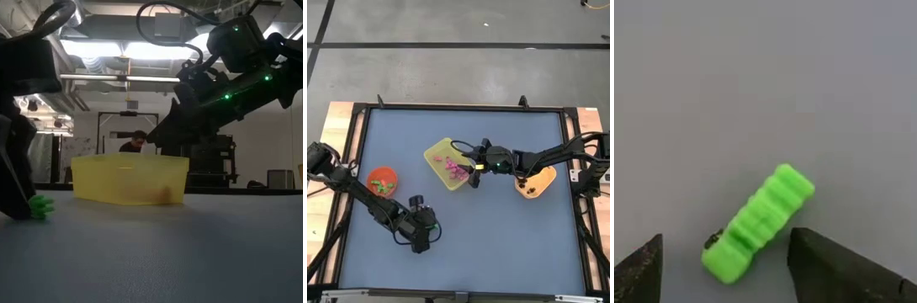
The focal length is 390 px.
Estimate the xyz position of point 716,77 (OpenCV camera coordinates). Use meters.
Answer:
(-0.016, -0.024, 0.125)

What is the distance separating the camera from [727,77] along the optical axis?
0.411 feet

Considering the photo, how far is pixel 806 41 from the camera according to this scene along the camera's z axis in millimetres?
132

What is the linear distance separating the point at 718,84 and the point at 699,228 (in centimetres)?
4.6

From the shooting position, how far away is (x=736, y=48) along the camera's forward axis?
0.129 m

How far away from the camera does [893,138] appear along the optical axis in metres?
0.126

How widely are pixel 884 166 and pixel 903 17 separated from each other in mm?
51

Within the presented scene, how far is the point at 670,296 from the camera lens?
10.4cm

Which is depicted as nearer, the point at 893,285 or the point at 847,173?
the point at 893,285

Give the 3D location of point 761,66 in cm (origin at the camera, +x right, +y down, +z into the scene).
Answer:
(-0.2, -2.7, 12.8)

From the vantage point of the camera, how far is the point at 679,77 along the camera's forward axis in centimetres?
12.3

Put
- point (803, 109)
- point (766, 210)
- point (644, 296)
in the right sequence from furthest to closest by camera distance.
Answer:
point (803, 109) → point (766, 210) → point (644, 296)

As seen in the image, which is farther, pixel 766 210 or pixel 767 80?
pixel 767 80

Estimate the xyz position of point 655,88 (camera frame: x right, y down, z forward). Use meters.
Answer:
(-0.035, -0.020, 0.121)

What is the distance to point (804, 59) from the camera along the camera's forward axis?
130mm

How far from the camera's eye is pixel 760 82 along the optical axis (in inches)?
4.97

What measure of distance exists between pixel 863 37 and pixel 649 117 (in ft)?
0.240

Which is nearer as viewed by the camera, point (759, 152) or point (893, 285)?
point (893, 285)

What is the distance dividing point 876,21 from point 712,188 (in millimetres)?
76

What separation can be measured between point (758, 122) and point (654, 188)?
3.8 centimetres

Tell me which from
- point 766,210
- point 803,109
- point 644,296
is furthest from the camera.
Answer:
point 803,109

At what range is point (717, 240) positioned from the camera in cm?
10.4
